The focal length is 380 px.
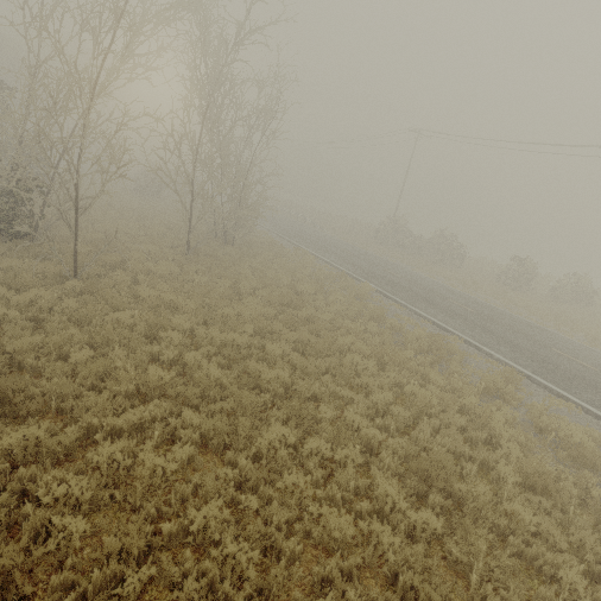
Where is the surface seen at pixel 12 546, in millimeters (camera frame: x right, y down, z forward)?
(-2933, 2510, 4261)

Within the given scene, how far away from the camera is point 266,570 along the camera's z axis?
501cm

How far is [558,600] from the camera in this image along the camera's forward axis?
543 cm

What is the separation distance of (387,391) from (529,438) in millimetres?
3425

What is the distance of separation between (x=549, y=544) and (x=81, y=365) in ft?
30.1

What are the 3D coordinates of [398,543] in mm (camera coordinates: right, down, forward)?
(1314, 3196, 5168)

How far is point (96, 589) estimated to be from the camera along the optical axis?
178 inches

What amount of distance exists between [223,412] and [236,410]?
0.68 meters

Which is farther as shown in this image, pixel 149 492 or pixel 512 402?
pixel 512 402

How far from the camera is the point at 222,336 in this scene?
33.1ft

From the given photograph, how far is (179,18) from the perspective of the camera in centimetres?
1535

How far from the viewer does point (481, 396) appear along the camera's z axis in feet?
34.8

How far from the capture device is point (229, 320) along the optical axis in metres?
12.2

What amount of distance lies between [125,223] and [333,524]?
2182cm

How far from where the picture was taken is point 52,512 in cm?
506

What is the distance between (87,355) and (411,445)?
6991mm

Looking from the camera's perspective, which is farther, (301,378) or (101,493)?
(301,378)

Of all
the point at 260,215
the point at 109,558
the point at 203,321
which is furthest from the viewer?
the point at 260,215

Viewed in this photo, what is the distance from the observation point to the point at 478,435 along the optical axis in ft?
27.7

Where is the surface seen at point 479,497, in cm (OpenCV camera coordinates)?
(304, 330, 647)

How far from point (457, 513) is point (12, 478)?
6.92m

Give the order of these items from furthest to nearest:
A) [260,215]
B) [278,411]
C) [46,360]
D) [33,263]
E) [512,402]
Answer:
[260,215] → [33,263] → [512,402] → [46,360] → [278,411]

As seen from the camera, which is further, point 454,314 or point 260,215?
point 260,215
